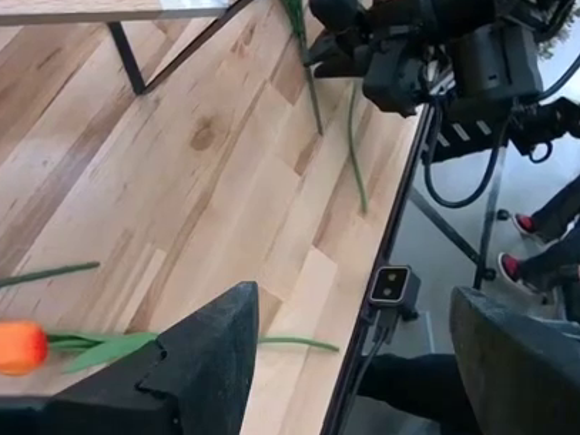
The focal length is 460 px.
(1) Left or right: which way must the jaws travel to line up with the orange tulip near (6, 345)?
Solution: Going by the photo, left.
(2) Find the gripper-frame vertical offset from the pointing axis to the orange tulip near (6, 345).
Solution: Shift 10.7 cm down.
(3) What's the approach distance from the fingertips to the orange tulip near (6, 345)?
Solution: 14.0 cm in the pointing direction.
